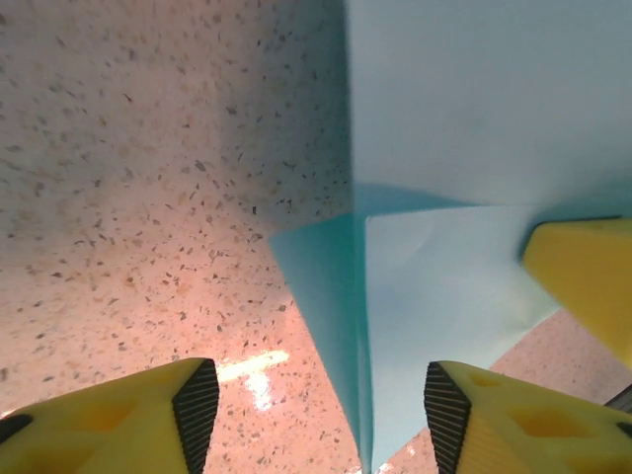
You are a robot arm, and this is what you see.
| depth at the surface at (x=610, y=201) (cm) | 11.8 |
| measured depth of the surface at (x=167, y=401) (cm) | 7.0 |
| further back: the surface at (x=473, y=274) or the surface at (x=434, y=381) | surface at (x=473, y=274) |
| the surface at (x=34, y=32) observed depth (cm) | 12.1 |
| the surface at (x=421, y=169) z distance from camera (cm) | 11.6 |
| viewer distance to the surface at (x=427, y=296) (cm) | 12.3 |
